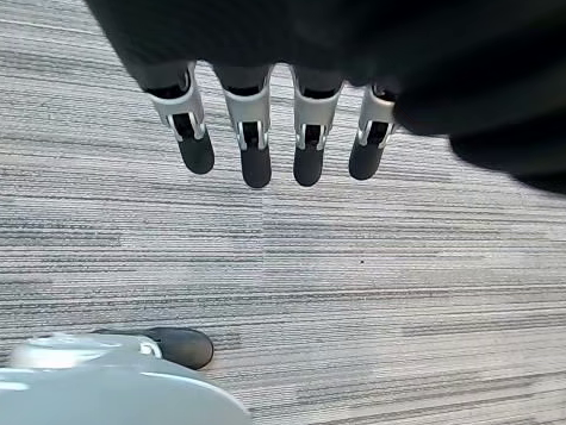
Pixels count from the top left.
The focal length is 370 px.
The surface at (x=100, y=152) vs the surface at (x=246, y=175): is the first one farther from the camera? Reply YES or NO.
YES
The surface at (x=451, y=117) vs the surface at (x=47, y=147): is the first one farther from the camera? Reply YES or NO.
NO
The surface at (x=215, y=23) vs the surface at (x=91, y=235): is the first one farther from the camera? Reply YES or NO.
NO
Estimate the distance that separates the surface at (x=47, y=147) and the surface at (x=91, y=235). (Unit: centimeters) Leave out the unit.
13.2
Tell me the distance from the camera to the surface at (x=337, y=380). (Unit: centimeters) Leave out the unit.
57.3
